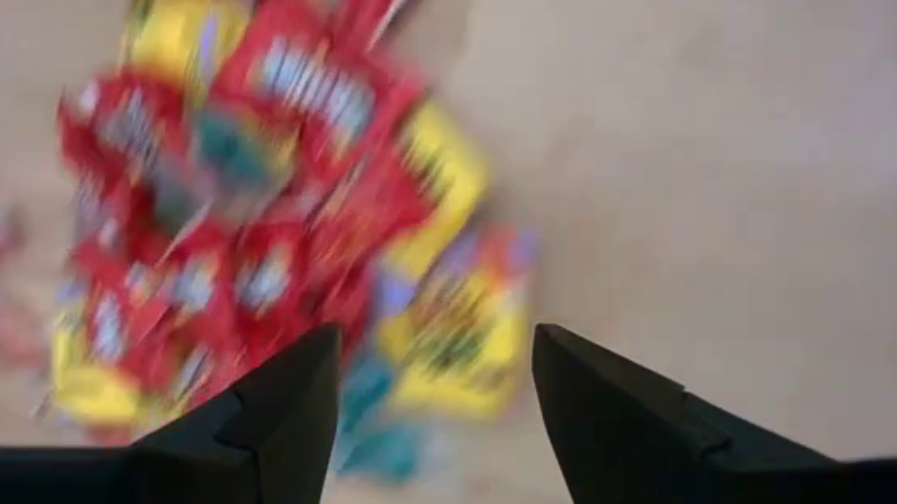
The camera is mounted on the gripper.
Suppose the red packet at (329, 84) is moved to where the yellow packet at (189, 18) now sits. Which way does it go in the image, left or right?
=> left
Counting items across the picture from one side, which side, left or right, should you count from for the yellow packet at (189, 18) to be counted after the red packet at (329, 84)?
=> right
